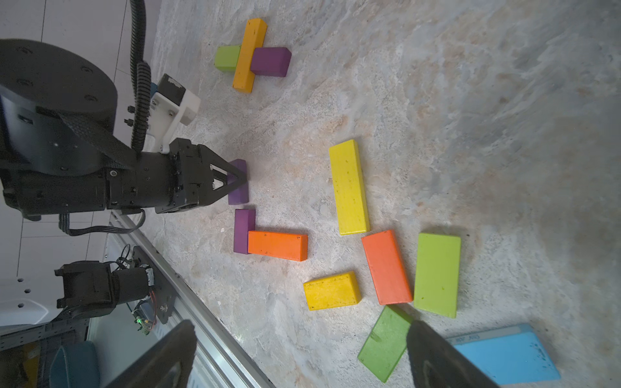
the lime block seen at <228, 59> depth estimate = 349 millimeters
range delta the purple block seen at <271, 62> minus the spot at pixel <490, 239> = 121 millimeters
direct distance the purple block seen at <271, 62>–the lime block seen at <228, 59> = 100 millimeters
